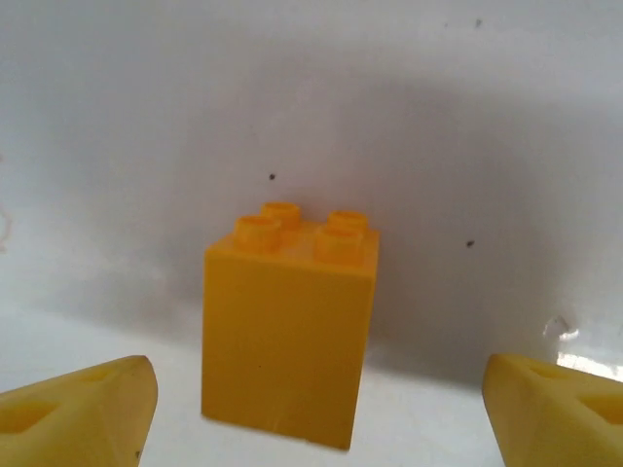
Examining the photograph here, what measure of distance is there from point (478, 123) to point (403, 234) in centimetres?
3.1

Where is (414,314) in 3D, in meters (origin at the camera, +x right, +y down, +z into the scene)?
(0.027, 0.021, 0.099)

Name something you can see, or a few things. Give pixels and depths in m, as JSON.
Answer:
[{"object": "yellow brick", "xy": [287, 336], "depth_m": 0.072}]

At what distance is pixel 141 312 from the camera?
116 millimetres

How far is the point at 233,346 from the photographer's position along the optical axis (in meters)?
0.074

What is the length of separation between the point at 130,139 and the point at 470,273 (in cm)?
9.5

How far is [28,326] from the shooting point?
126 millimetres

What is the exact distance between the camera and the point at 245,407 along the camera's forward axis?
7.7 cm

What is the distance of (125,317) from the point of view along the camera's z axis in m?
0.117

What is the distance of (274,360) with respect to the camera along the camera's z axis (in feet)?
0.240

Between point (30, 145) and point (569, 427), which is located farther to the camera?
point (30, 145)

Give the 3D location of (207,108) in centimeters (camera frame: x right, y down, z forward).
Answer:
(-2.6, -3.1, 9.6)

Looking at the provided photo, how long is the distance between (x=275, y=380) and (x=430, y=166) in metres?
0.059

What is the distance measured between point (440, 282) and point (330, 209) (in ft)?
0.109

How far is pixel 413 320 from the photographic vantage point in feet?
0.327

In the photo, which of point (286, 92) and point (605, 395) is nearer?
point (605, 395)

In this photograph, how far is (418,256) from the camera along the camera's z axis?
0.095 m

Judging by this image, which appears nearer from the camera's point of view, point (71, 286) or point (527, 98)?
point (527, 98)
